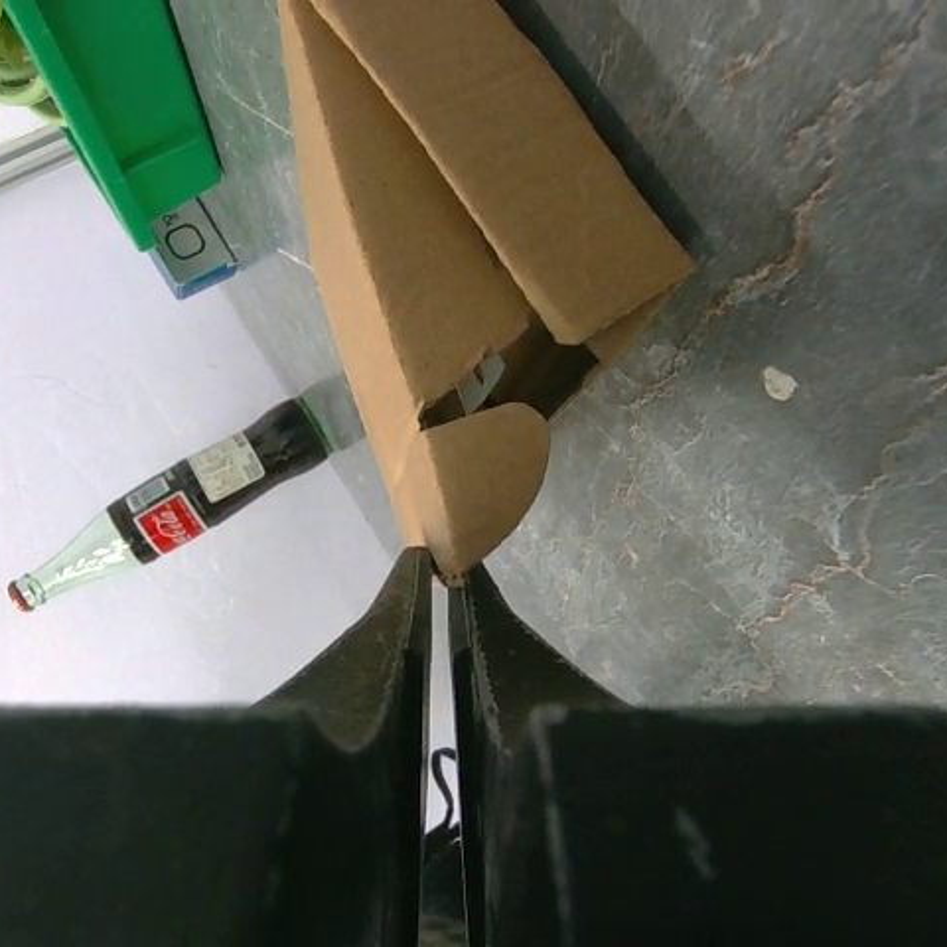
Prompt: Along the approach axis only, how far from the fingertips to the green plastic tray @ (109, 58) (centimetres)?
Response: About 26.8 centimetres, forward only.

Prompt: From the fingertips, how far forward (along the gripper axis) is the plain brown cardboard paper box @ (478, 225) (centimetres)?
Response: 2.6 centimetres ahead.

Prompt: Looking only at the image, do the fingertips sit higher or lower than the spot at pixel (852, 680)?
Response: The fingertips are higher in the image.

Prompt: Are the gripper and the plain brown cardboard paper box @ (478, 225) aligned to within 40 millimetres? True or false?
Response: false

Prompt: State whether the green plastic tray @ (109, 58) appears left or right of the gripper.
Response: Left!

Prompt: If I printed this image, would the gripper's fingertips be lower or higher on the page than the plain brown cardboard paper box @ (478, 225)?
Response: In the image, the gripper's fingertips appear lower than the plain brown cardboard paper box @ (478, 225).

